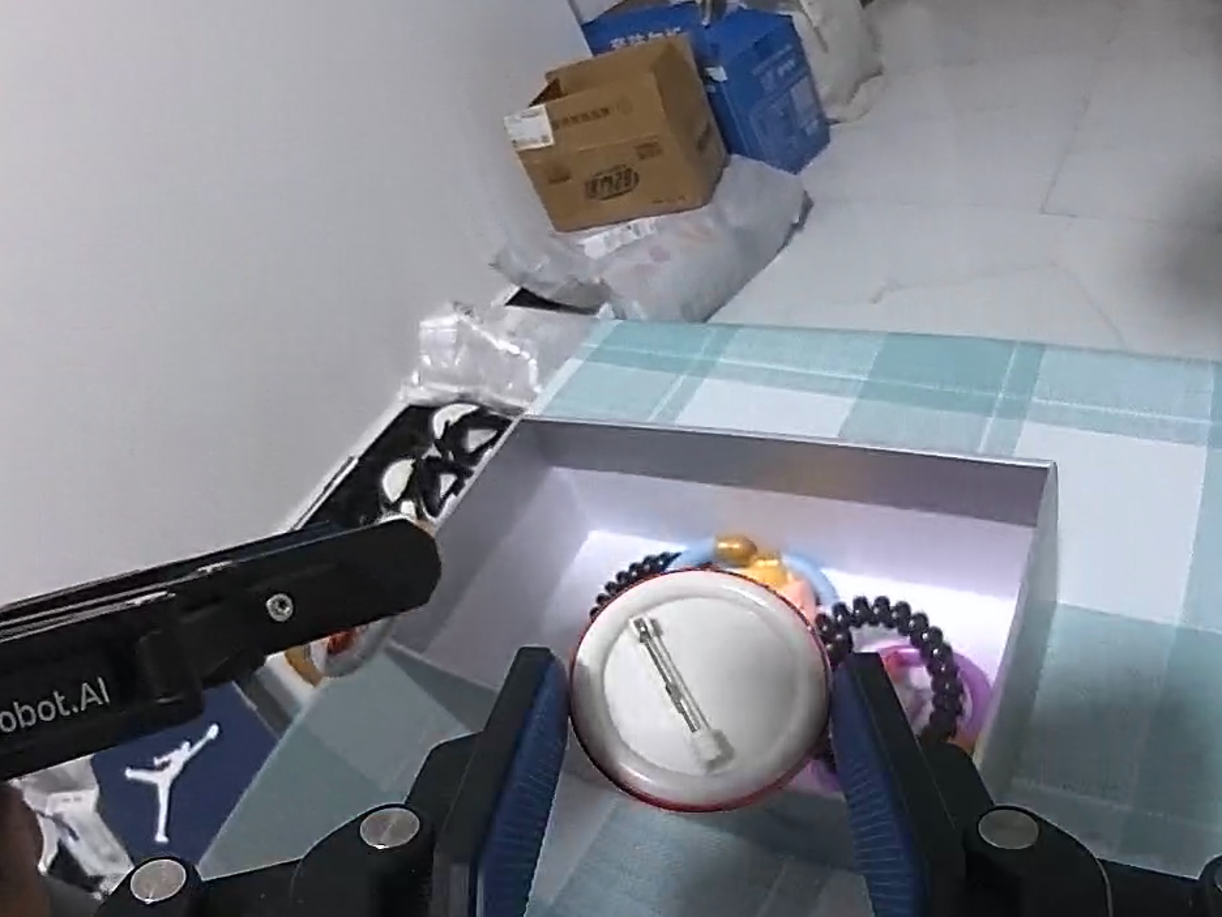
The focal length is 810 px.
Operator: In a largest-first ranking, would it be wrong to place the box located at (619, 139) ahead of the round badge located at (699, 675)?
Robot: no
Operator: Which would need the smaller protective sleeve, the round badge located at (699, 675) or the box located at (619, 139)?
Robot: the round badge
